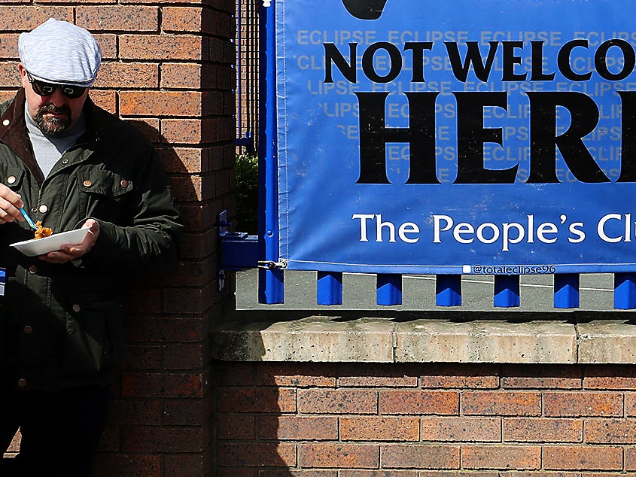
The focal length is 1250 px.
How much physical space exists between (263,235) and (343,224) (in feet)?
0.89

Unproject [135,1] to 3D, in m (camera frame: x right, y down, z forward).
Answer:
(-0.55, -0.72, 3.82)

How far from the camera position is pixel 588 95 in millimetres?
3863

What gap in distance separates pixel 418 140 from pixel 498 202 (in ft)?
1.06

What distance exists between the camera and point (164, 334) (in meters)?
3.89

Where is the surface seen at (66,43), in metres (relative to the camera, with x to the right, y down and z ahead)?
(-0.68, -0.53, 3.47)

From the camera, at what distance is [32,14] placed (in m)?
3.85

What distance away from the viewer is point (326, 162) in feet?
13.1

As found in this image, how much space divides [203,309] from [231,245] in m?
0.29

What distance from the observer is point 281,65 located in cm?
396

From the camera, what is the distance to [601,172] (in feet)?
12.8

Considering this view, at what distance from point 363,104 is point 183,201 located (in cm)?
64

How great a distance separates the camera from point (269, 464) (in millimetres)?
4014

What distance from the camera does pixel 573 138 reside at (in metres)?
3.89

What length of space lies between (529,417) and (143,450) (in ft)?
3.94

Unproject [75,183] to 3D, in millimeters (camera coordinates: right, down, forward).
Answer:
(-664, -154, 3526)

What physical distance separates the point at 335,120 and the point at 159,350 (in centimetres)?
90

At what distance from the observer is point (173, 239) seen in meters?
3.59
